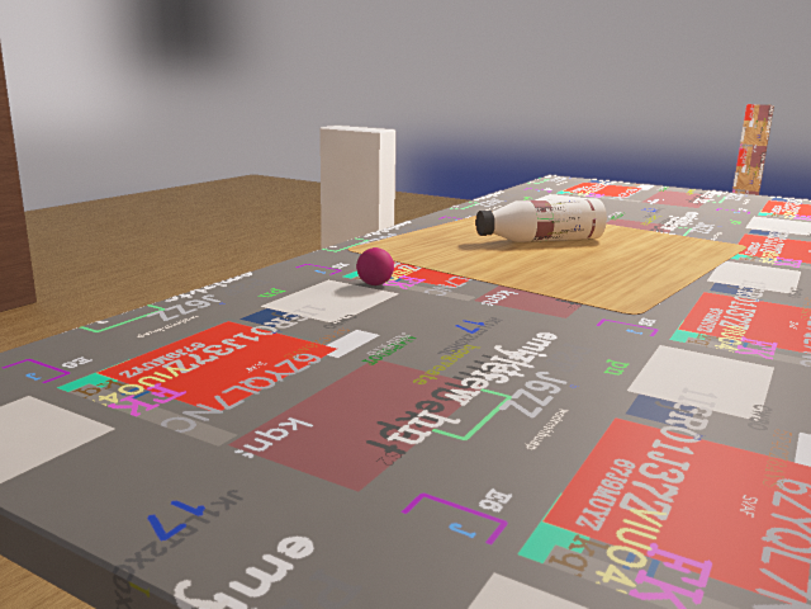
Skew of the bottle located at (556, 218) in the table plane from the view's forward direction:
73 degrees
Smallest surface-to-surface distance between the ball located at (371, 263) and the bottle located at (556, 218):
0.19 meters
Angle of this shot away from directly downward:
72 degrees
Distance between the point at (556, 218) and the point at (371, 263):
0.29 meters
